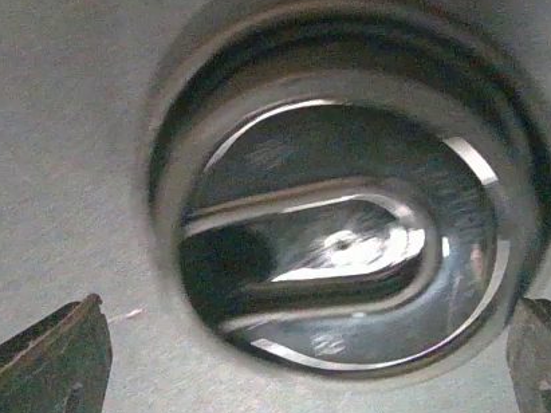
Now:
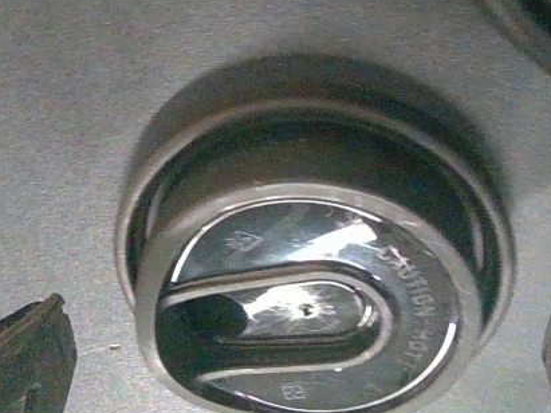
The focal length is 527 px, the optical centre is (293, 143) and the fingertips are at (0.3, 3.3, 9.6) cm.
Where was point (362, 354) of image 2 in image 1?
[403, 292]
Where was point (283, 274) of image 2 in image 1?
[314, 193]
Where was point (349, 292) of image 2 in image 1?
[386, 217]
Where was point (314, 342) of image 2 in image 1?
[349, 284]
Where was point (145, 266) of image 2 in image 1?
[165, 186]
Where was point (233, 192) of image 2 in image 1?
[257, 92]
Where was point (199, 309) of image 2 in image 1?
[225, 246]
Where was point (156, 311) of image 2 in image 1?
[178, 239]
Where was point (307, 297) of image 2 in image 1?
[340, 226]
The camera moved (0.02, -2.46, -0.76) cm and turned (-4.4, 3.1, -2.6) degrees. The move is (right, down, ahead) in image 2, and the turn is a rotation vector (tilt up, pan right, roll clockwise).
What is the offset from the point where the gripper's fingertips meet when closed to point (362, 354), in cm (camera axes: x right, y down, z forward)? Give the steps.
In image 1: (403, 292)
Lens distortion: small
With the camera's turn undone = (403, 292) rotated by (4.4, -3.1, 2.6) degrees = (366, 252)
Disparity in y = 252 − 354 = -102 px
Pixels from centre = 252 − 143 = 109 px
Depth = (focal length × move down − pixels from centre × move ahead) ÷ disparity = (527 × (-2.46) − 109 × (-0.76)) ÷ (-102) = (-1296.42 − (-82.84)) ÷ (-102) = -1213.58 ÷ (-102) = 11.9 cm
Right of the camera = (x − centre x) × depth ÷ focal length = (362 − 293) × 11.9 ÷ 527 = 1.6 cm
Down from the camera = (y − centre y) × depth ÷ focal length = (354 − 143) × 11.9 ÷ 527 = 4.8 cm
Offset = (right, down, depth) − fingertips = (1.6, 4.8, 11.9) − (0.3, 3.3, 9.6) = (1.3, 1.5, 2.3) cm
Between the fingers? no
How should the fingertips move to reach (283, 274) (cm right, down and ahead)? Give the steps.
In image 1: (314, 193)
Lens distortion: small
With the camera's turn undone = (314, 193) rotated by (4.4, -3.1, 2.6) degrees = (284, 153)
Disparity in y = 153 − 274 = -121 px
Pixels from centre = 153 − 143 = 10 px
Depth = (focal length × move down − pixels from centre × move ahead) ÷ disparity = (527 × (-2.46) − 10 × (-0.76)) ÷ (-121) = (-1296.42 − (-7.6)) ÷ (-121) = -1288.82 ÷ (-121) = 10.7 cm
Right of the camera = (x − centre x) × depth ÷ focal length = (283 − 293) × 10.7 ÷ 527 = -0.2 cm
Down from the camera = (y − centre y) × depth ÷ focal length = (274 − 143) × 10.7 ÷ 527 = 2.7 cm
Offset = (right, down, depth) − fingertips = (-0.2, 2.7, 10.7) − (0.3, 3.3, 9.6) = (-0.5, -0.6, 1.1) cm
Between the fingers? maybe
